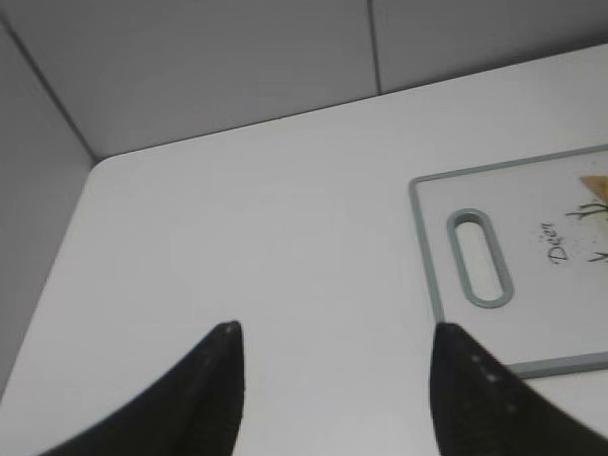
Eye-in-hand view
[request] From fingertips to the board @ (526,304), what's the distance, in mm? Digits only.
[reply] 330
